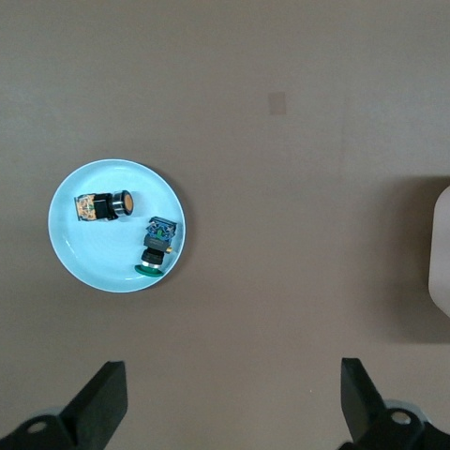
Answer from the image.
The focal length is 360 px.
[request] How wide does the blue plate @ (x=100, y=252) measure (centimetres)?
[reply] approximately 18.6 centimetres
